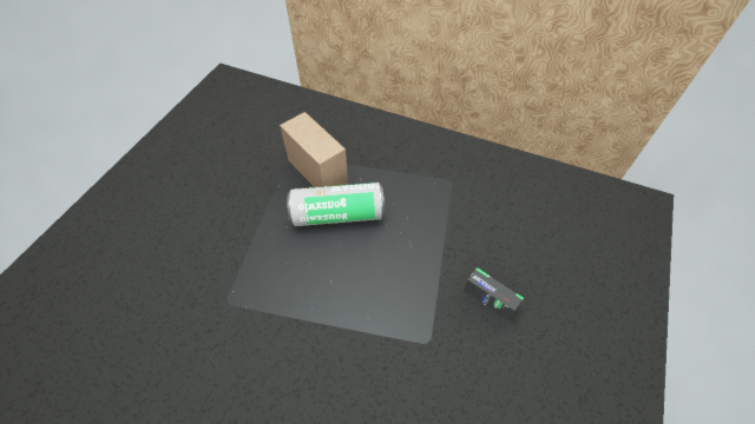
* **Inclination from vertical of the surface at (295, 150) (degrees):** 1
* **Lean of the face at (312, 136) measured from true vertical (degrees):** 90
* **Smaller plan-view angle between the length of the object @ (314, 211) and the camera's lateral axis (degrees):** 6
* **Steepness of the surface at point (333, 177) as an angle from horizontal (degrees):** 90
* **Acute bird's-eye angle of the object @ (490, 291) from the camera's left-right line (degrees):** 39
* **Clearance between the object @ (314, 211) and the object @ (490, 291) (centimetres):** 14.8
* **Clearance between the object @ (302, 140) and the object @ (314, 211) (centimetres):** 0.6
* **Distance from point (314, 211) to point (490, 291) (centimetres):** 25.5
